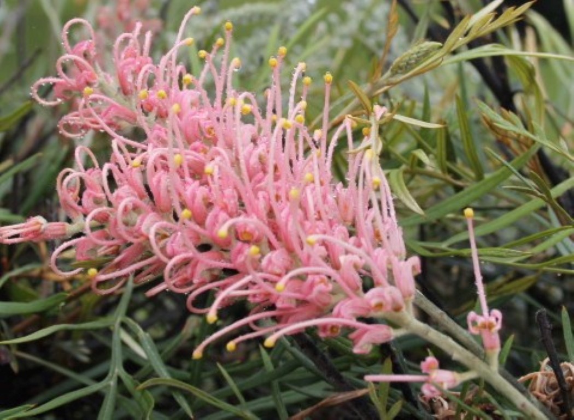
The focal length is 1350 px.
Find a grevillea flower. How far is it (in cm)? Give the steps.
Pixel: (426, 378)
Edges: (365, 377), (469, 377)
Size in the image = 469 - 365 = 104 px
Actual size ≈ 3.3 cm
Distance = focal length * actual size / size in the image = 1350 * 3.3 / 104 = 42.8 cm
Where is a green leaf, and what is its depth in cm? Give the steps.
Pixel: (470, 193)
Edges: (402, 225), (537, 149)
Size in the image = sqrt((537 - 402)^2 + (225 - 149)^2) = 155 px
Actual size ≈ 6.4 cm
Distance = focal length * actual size / size in the image = 1350 * 6.4 / 155 = 55.7 cm
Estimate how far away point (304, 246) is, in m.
0.441
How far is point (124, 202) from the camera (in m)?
0.460
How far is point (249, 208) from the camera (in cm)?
45.5
